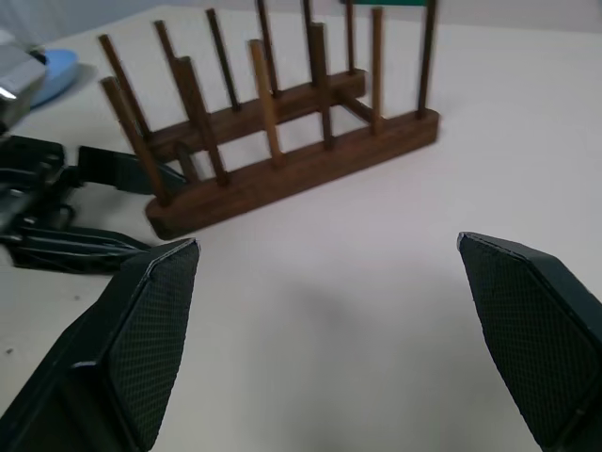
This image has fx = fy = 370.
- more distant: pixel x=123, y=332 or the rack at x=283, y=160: The rack at x=283, y=160
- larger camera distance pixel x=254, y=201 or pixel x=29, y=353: Pixel x=254, y=201
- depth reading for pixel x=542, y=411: 0.068 m
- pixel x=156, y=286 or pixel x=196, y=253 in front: Pixel x=156, y=286
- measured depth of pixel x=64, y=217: 0.223 m
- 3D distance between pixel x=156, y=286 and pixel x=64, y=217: 0.188 m
